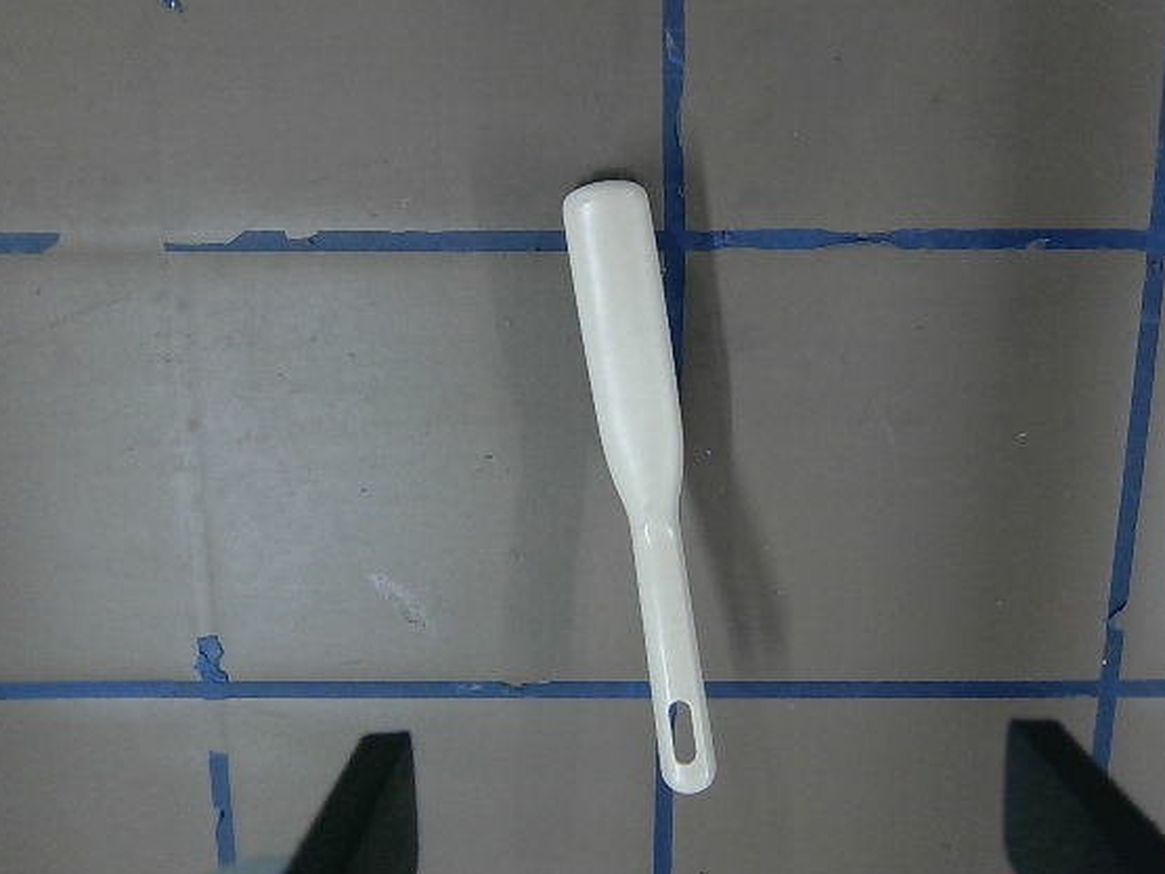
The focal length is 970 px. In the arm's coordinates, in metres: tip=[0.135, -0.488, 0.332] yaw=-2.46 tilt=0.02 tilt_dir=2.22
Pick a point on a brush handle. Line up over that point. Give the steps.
Brush handle: at (610, 229)
Spot straight below the gripper: (658, 441)
Gap right in the image ≈ -0.019 m
Gap up in the image ≈ 0.097 m
Image right, in the arm's axes = (cos(yaw), sin(yaw)) = (cos(-2.46), sin(-2.46)) = (-0.777, -0.630)
Image up, in the arm's axes = (-sin(yaw), cos(yaw)) = (0.630, -0.777)
Move = gap right × image right + gap up × image up = -0.019 × (-0.777, -0.630) + 0.097 × (0.630, -0.777) = (0.076, -0.063) m
Goal = tip + move = (0.135, -0.488) + (0.076, -0.063) = (0.211, -0.551) m
Distance to move = √(0.076² + (-0.063)²) = 0.099 m
Lined up before the move (within 0.02 m)? 0.099 ≥ 0.02, so no
